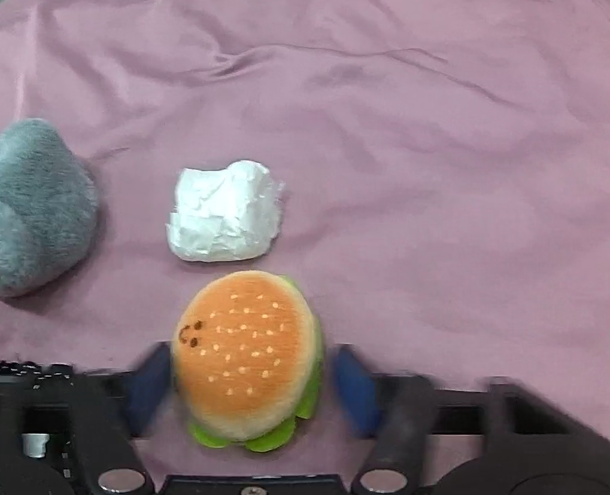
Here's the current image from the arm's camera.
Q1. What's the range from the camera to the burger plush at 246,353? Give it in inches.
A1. It's 4.8 in away.

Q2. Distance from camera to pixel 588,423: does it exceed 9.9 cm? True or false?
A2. true

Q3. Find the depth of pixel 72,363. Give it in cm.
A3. The camera is 17.4 cm from pixel 72,363.

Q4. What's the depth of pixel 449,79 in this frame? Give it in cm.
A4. The camera is 22.7 cm from pixel 449,79.

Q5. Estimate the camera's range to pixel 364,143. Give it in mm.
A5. The camera is 213 mm from pixel 364,143.

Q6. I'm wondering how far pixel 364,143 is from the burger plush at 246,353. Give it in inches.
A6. My estimate is 5.1 in.

